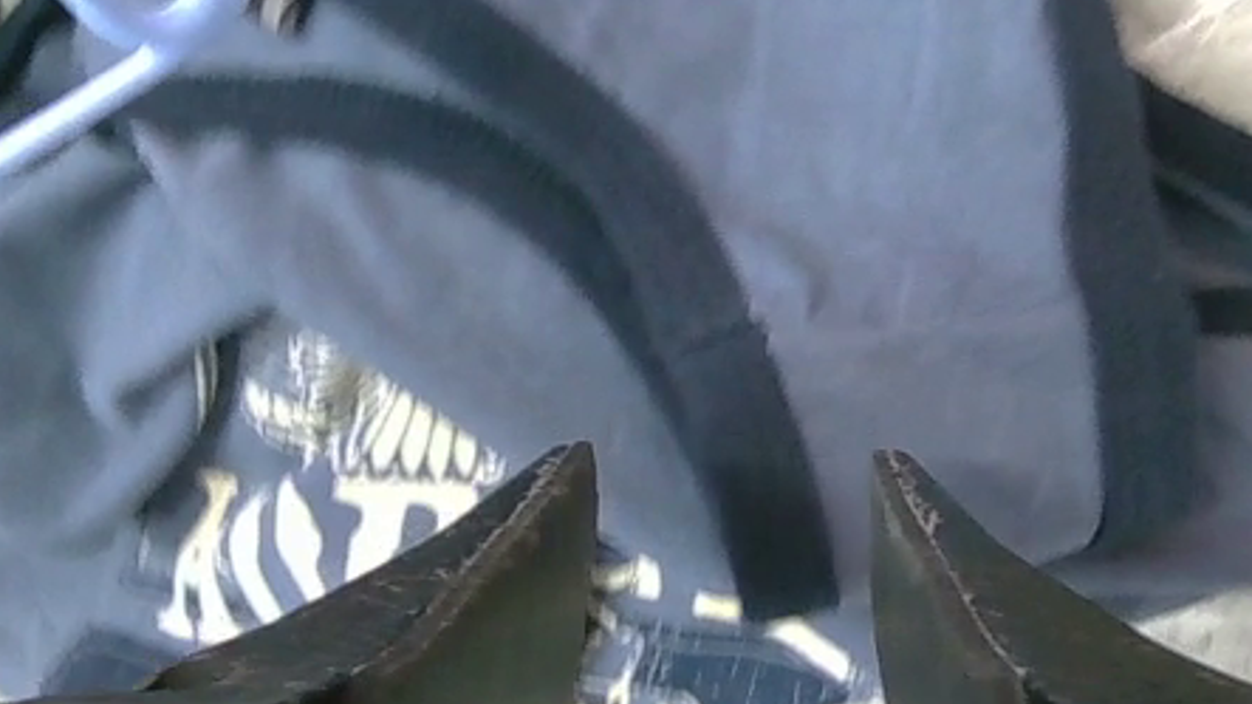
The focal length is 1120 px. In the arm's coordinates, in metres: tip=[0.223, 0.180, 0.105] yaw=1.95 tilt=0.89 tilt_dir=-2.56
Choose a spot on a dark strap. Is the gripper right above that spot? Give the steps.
Dark strap: pixel (688, 303)
Going straight down, the gripper lands at: (764, 459)
Error right in the picture: about -0.014 m
Error up in the picture: about 0.024 m
Picture right, in the arm's axes = (cos(yaw), sin(yaw)) = (cos(1.95), sin(1.95)) = (-0.370, 0.929)
Picture up, in the arm's axes = (-sin(yaw), cos(yaw)) = (-0.929, -0.370)
Move = error right * picture right + error up * picture up = -0.014 * (-0.370, 0.929) + 0.024 * (-0.929, -0.370) = (-0.017, -0.022) m
Target = tip + move = (0.223, 0.180) + (-0.017, -0.022) = (0.206, 0.158) m
Distance to move = sqrt((-0.017)^2 + (-0.022)^2) = 0.028 m
Lined up (within 0.02 m)? 0.028 >= 0.02, so no
